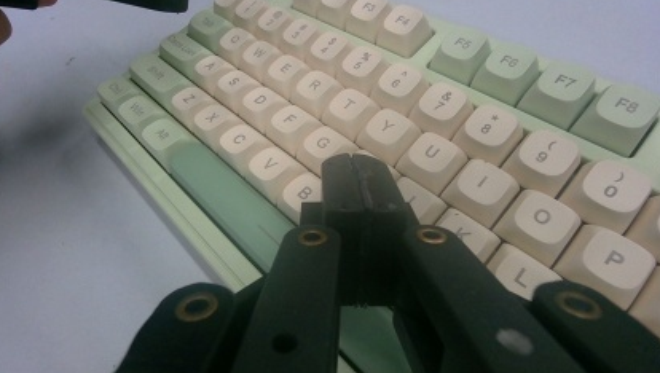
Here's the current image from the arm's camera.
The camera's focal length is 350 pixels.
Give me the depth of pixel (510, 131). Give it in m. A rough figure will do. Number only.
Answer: 0.11
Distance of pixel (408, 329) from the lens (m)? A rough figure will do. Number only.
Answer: 0.07
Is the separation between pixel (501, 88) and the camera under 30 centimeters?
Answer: yes
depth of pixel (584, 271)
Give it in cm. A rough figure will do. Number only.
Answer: 9
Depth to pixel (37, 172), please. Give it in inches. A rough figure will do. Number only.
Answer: 7
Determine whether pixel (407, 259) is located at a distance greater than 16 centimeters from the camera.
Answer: no
